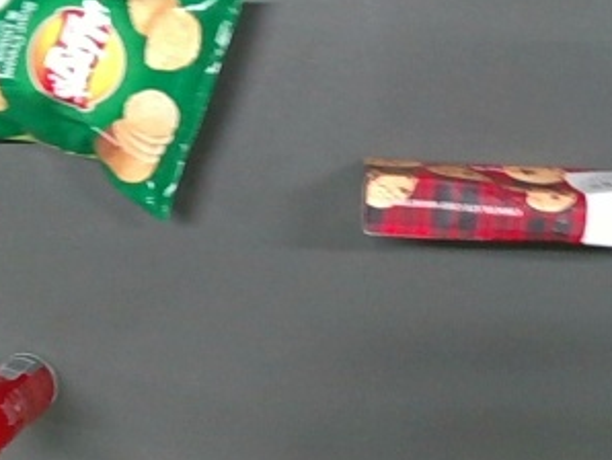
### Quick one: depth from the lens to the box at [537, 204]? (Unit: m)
approx. 0.507 metres

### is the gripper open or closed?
can't tell, since no part of the gripper is visible in the photo.

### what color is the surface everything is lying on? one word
gray

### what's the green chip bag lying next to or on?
the green chip bag is lying on the plain flat surface, to the left of the red cookie box.

